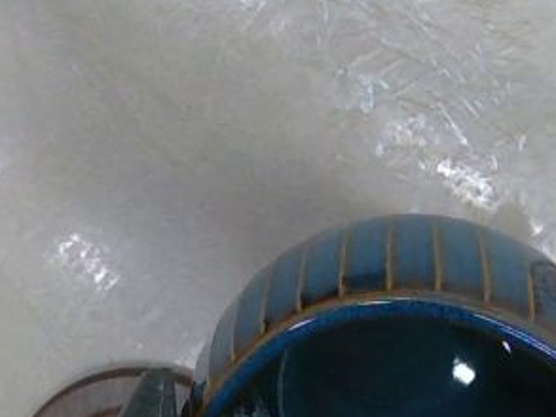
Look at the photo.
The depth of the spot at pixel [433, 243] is 5.0 in.
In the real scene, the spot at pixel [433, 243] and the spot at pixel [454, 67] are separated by 3.7 in, point to point.
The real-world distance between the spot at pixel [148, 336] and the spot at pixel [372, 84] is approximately 3.7 in.
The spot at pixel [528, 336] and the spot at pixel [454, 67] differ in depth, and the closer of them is the spot at pixel [528, 336].
